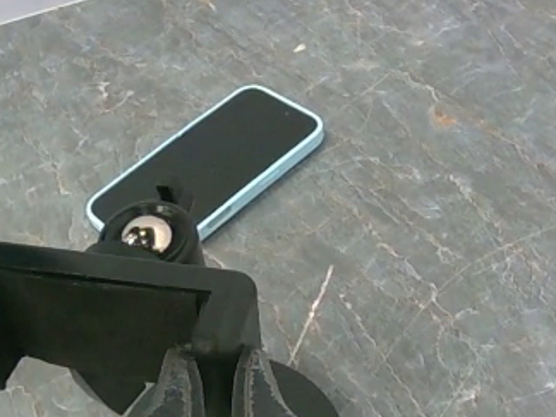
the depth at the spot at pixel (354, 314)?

The depth is 35.6 centimeters.

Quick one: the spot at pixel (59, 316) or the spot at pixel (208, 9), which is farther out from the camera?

The spot at pixel (208, 9), it's more distant.

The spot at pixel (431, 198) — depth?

I'd say 40.3 centimeters.

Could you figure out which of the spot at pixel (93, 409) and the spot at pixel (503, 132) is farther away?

It's the spot at pixel (503, 132).

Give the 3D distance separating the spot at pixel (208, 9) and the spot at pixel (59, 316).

I'd say 44.4 centimeters.

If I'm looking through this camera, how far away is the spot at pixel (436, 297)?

About 35.8 centimeters from the camera.

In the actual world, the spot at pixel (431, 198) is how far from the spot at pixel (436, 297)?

About 7.0 centimeters apart.

